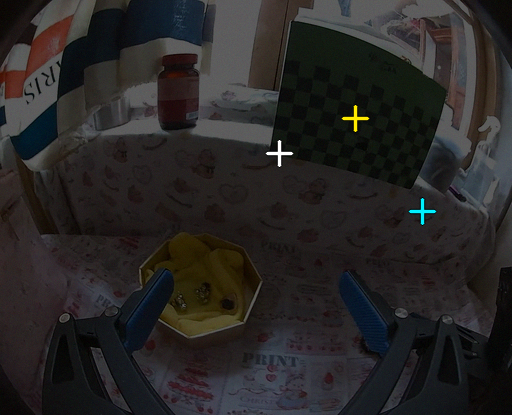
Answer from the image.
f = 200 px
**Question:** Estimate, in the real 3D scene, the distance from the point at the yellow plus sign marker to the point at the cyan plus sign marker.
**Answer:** Approx. 19.3 centimeters

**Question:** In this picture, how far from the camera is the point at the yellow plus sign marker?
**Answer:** Approx. 14.5 centimeters

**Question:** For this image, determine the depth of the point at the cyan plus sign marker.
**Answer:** Approx. 21.5 centimeters

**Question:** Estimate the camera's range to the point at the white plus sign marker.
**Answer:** Approx. 18.0 centimeters

